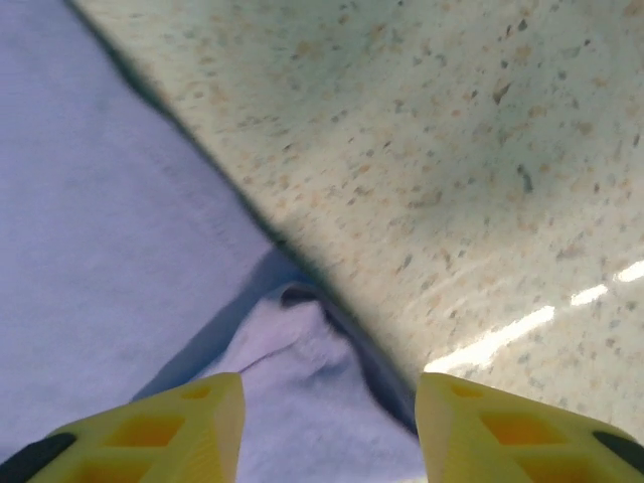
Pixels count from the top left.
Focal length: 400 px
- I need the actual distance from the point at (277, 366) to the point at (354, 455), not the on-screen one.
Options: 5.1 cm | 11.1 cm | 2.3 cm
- 5.1 cm
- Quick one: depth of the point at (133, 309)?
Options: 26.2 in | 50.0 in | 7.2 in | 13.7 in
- 7.2 in
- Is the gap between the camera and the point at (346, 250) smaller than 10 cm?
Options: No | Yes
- No
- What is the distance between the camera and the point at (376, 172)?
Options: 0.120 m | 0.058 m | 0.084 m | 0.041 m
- 0.120 m
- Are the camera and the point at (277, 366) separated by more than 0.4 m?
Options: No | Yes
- No
